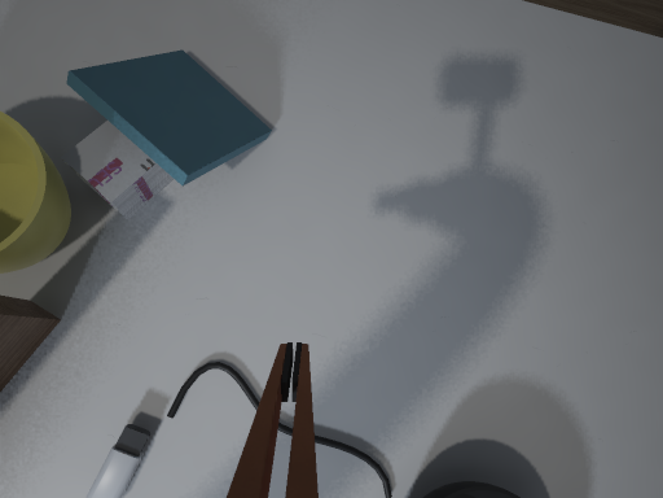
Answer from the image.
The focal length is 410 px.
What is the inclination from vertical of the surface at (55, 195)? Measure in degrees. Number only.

4

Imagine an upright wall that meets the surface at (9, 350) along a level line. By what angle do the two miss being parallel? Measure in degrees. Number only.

0

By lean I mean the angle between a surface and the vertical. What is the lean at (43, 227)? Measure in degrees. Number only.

4

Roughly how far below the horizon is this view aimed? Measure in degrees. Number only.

72

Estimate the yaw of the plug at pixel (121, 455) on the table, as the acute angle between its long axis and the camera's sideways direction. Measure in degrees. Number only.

67

